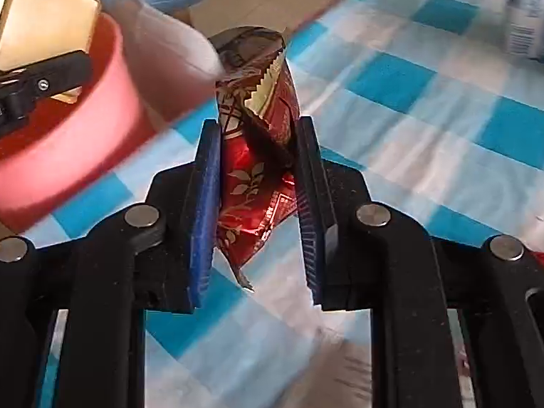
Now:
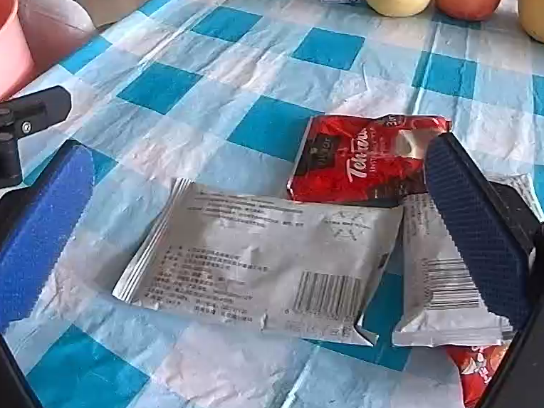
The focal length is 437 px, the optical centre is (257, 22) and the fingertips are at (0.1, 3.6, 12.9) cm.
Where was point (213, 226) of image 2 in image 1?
out of view
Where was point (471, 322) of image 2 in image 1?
out of view
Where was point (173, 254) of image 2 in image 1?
out of view
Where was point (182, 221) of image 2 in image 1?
[325, 397]
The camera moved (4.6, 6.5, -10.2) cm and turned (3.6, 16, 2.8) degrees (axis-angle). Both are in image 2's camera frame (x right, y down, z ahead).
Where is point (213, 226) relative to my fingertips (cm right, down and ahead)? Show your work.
Match in image 1: out of view, so can't triangulate
Estimated depth ≈ 23.3 cm
Right of the camera ≈ -2.6 cm
Down from the camera ≈ 11.9 cm
Offset = (right, down, depth) - fingertips = (-2.6, 11.9, 23.3) - (0.1, 3.6, 12.9) = (-2.7, 8.3, 10.4) cm
Between the fingers? no
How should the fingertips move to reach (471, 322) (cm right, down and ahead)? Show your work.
Match in image 1: out of view, so can't triangulate
Estimated depth ≈ 14.1 cm
Right of the camera ≈ 9.4 cm
Down from the camera ≈ 13.2 cm
Offset = (right, down, depth) - fingertips = (9.4, 13.2, 14.1) - (0.1, 3.6, 12.9) = (9.3, 9.6, 1.2) cm
Between the fingers? no
